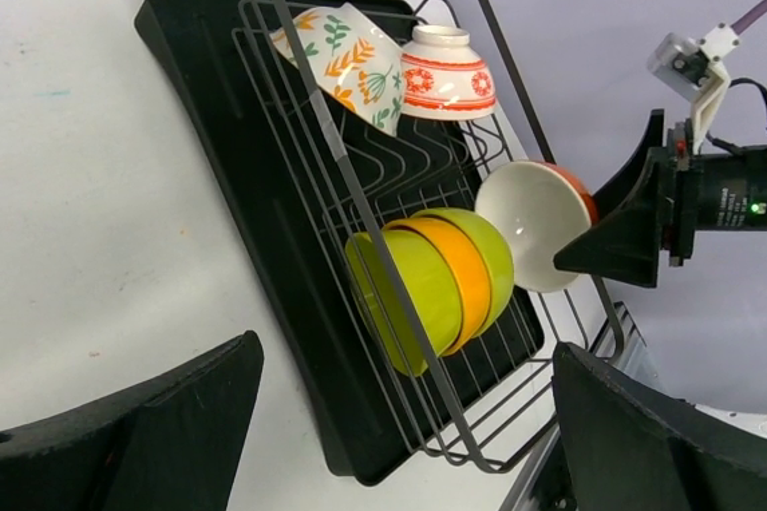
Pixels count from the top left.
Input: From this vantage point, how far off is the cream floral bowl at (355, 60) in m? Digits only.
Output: 0.356
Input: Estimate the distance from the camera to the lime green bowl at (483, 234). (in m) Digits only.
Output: 0.395
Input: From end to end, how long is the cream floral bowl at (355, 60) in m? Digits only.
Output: 0.092
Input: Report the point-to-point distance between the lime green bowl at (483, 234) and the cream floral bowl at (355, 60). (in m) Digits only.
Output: 0.152
